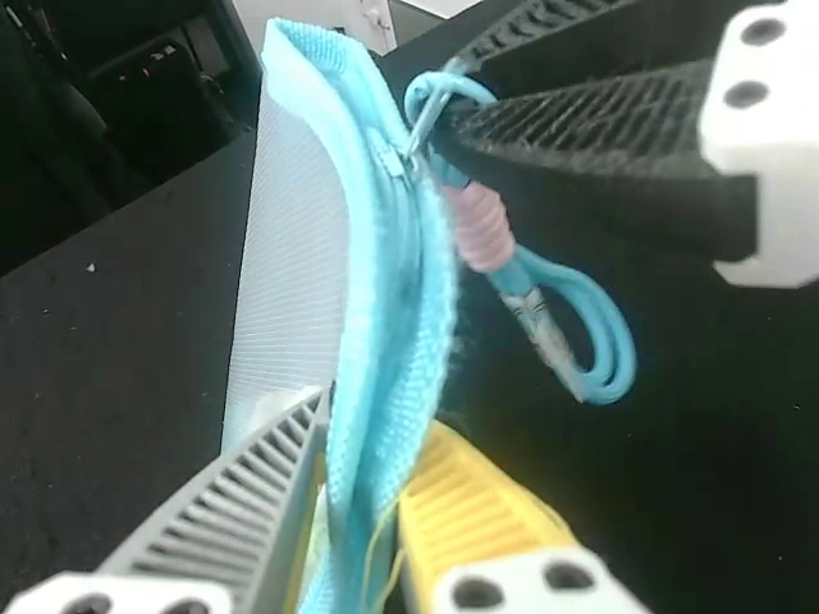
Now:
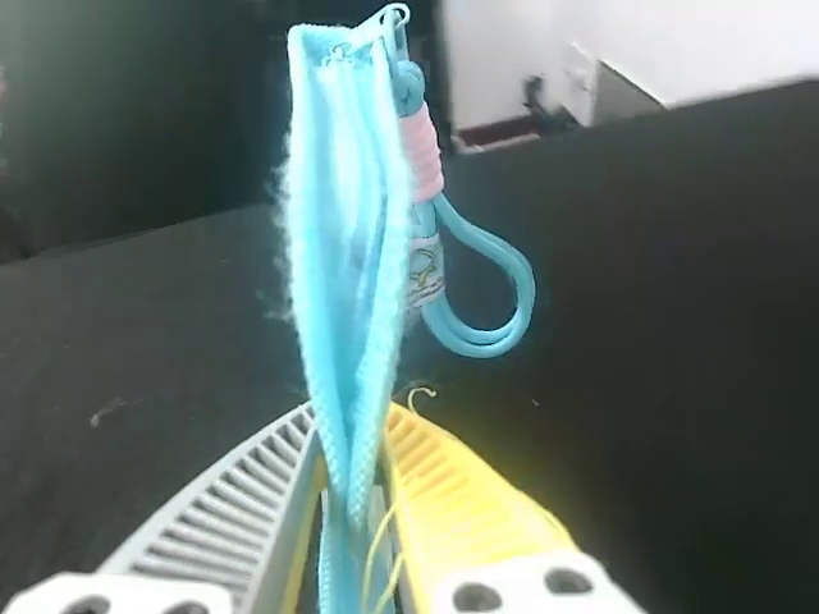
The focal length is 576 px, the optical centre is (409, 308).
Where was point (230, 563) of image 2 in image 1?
on the gripper
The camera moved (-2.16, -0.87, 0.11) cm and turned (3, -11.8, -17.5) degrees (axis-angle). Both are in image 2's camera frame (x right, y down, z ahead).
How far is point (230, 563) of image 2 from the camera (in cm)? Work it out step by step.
In image 1: it moves with the camera, so can't triangulate
Estimated depth ≈ 8.1 cm
